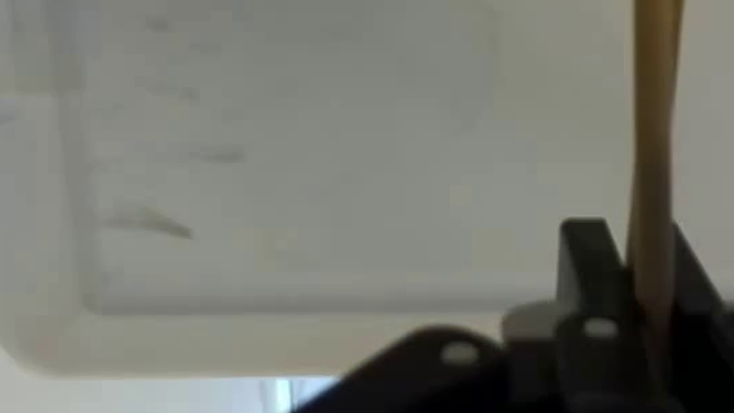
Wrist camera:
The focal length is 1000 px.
> Ranking the spot at (x=237, y=230) and the spot at (x=653, y=347) by distance from the camera, which comes out farther? Format: JSON
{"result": "spot at (x=237, y=230)"}
> From this vantage point, how far off is the spot at (x=487, y=53)? (in millimeters) Format: JSON
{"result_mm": 234}
> How much distance separates the camera from the spot at (x=571, y=117)? (in millimeters) Format: JSON
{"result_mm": 242}
